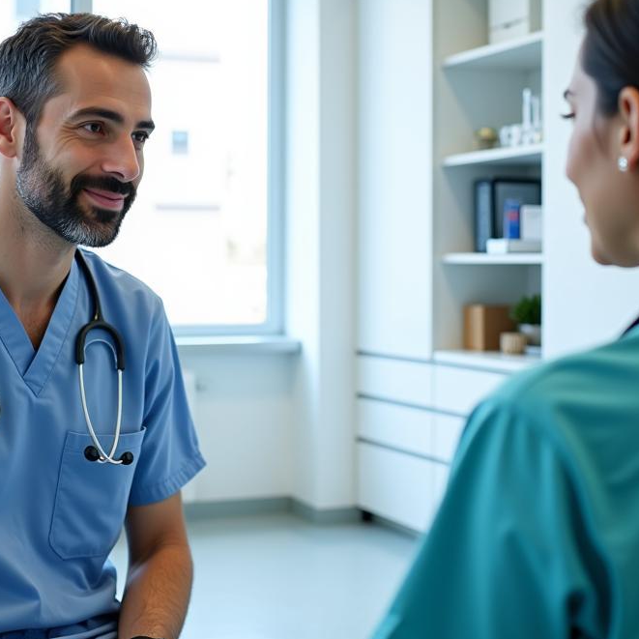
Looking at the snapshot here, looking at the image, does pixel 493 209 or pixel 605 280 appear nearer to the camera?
pixel 605 280

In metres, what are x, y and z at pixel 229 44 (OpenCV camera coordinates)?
(-0.41, -1.25, 4.88)

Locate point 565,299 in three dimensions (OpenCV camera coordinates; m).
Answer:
(0.76, -0.06, 3.40)

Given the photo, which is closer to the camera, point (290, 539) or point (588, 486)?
point (588, 486)

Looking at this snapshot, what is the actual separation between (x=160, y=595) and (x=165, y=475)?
184 mm

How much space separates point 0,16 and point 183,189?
108cm

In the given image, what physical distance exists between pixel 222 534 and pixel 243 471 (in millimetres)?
412

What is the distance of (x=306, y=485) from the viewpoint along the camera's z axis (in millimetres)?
4705

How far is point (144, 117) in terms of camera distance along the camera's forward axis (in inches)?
62.7

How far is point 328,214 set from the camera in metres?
4.61

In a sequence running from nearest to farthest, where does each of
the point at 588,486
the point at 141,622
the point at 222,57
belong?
the point at 588,486 → the point at 141,622 → the point at 222,57

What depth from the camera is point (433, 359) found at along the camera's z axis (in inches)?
163

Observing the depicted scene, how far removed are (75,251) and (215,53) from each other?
3.42 meters

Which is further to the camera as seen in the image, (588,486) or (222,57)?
(222,57)

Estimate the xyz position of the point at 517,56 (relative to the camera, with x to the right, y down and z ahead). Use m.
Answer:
(0.73, -0.97, 3.98)

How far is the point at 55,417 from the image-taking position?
1.46 metres

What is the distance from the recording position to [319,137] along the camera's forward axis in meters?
4.57

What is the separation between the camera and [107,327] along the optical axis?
61.0 inches

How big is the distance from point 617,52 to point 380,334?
372 centimetres

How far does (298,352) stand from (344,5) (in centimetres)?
152

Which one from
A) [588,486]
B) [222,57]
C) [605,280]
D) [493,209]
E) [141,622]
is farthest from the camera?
[222,57]

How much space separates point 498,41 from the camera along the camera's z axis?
4047mm

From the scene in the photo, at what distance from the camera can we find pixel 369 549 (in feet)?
13.8
